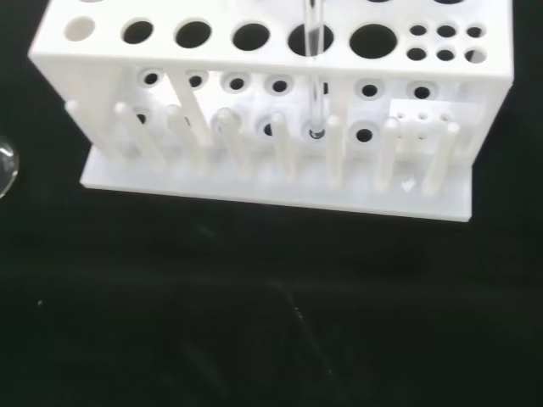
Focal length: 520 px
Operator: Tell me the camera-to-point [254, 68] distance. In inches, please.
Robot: 9.5 inches
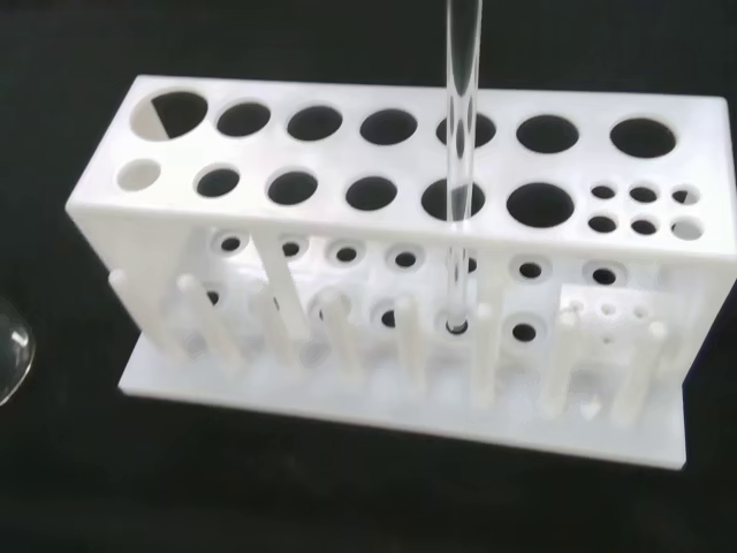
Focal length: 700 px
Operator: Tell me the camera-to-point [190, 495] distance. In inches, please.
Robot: 10.9 inches
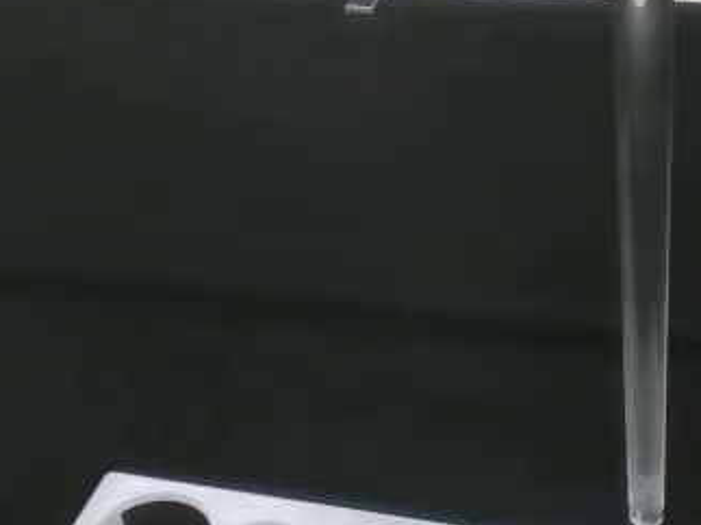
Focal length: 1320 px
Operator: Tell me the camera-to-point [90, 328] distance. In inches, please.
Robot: 22.8 inches
